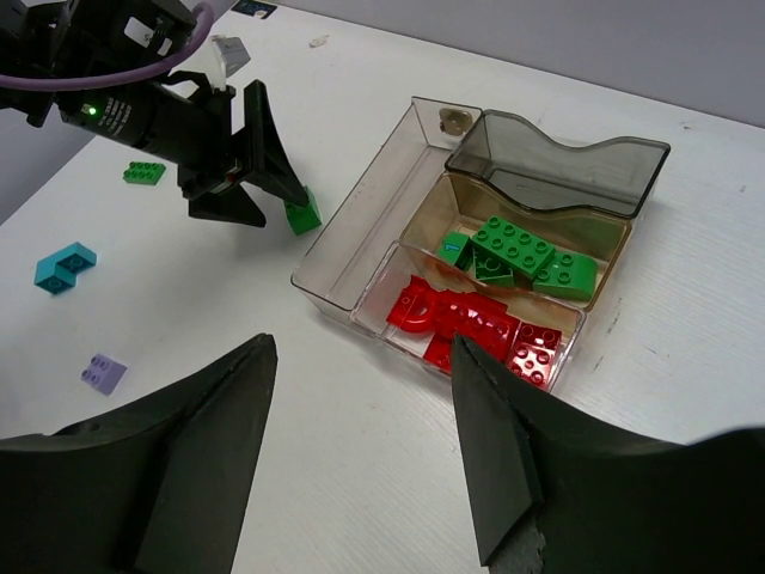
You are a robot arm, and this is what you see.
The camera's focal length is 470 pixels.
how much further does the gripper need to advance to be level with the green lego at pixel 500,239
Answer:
20cm
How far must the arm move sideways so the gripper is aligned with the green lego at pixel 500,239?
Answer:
right: 10cm
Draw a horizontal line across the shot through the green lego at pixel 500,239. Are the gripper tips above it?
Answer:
no
